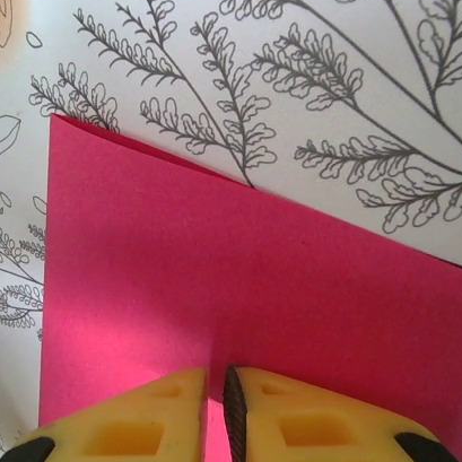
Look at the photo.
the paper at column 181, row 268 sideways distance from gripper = left 0.8 centimeters
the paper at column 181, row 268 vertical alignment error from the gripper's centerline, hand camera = up 2.5 centimeters
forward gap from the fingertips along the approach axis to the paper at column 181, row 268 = 0.6 centimeters
